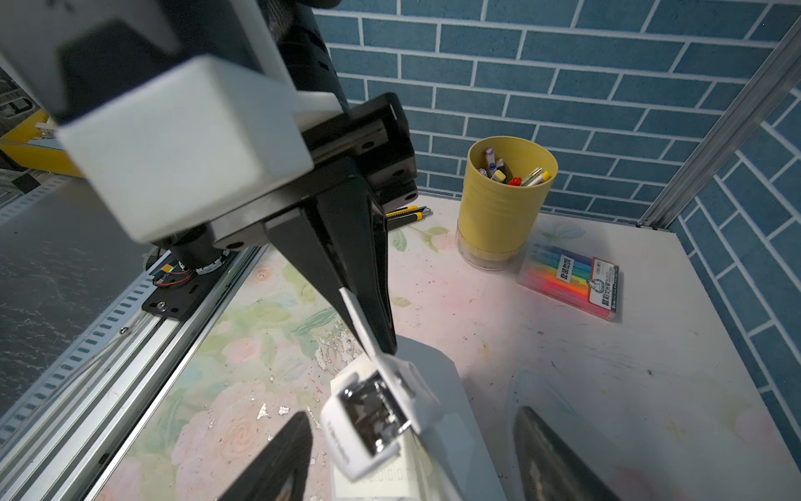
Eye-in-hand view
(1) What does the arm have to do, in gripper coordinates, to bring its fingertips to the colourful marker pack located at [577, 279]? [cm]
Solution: 27.2 cm right, then 13.8 cm down, then 32.9 cm forward
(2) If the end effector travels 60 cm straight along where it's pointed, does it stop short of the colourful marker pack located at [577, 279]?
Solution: no
